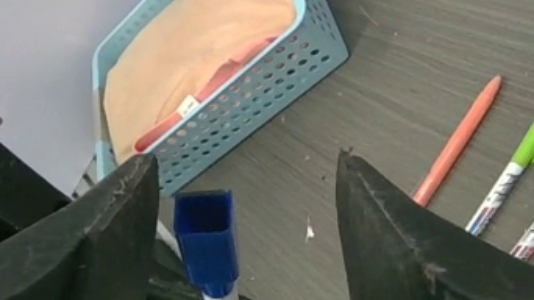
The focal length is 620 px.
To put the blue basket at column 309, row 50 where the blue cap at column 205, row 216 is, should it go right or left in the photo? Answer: left
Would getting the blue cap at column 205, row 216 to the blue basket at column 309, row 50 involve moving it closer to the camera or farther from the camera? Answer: farther
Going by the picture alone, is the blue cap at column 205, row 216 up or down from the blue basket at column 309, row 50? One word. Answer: down
